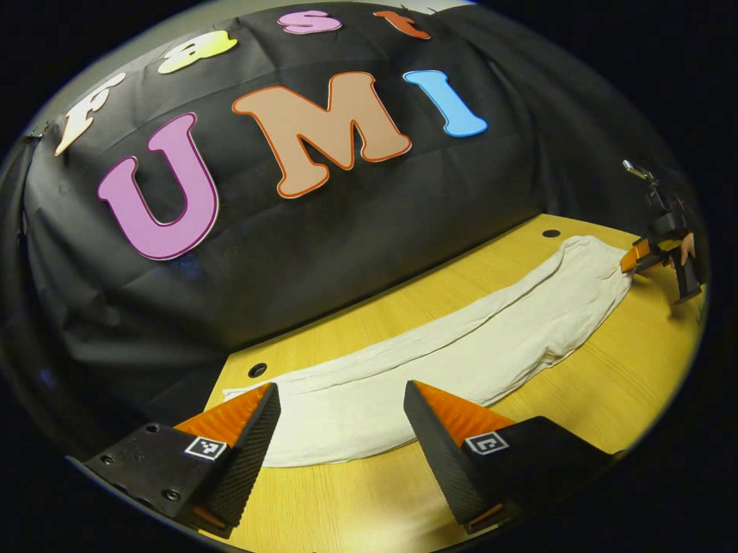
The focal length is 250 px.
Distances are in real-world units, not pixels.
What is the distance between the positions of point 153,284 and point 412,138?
2.278ft

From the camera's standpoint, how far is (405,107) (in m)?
0.455

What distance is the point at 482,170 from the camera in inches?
21.27

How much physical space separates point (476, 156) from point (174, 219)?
2.339 feet

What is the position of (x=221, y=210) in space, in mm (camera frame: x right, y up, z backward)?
(-274, 146, -386)

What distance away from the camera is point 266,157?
1.264 feet

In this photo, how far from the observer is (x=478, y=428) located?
0.261 feet

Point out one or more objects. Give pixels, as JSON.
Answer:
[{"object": "wooden table", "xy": [617, 376]}]

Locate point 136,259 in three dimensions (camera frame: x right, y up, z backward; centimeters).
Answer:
(-48.6, 4.5, -34.5)

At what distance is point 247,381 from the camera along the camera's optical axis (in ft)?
1.437

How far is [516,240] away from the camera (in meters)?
0.570

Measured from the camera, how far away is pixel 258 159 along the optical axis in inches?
14.99

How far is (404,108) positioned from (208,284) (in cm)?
64.4

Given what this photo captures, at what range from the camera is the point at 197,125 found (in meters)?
0.299

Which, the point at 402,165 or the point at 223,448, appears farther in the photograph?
the point at 402,165

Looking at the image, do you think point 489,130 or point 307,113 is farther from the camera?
point 489,130

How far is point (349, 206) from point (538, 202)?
24.33 inches

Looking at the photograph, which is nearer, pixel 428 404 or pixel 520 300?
pixel 428 404
